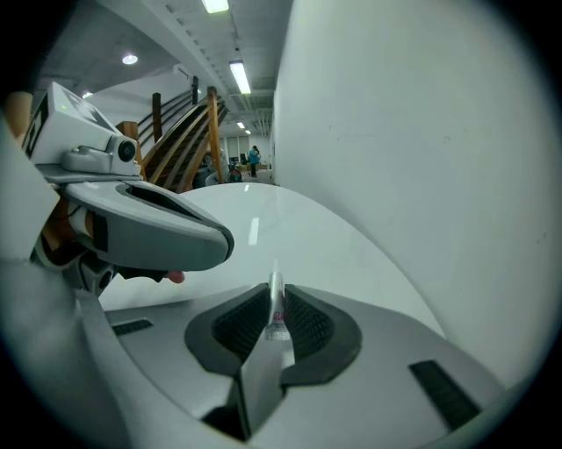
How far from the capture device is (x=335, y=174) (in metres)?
0.338

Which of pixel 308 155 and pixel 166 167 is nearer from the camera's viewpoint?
pixel 308 155

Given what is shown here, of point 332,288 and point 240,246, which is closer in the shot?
point 332,288

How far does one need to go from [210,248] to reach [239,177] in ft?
14.838

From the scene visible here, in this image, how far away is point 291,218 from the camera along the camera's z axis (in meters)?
0.295

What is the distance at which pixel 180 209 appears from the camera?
86 millimetres

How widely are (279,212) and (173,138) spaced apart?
1.976 meters

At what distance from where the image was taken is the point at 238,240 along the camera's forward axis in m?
0.229

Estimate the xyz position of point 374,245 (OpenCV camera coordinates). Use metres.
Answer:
(0.171, 0.041, 0.203)

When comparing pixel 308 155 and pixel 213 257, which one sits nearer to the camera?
pixel 213 257

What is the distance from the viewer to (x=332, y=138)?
0.325 meters

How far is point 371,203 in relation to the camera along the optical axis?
0.212 meters

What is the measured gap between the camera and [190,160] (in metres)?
1.784

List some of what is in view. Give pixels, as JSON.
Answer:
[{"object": "thin silvery makeup tube", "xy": [276, 310]}]

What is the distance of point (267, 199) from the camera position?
40.8 cm

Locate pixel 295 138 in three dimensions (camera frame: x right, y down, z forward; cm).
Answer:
(11.9, -55.3, 79.8)

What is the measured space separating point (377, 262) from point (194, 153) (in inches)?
102.00

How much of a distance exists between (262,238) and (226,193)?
334 millimetres
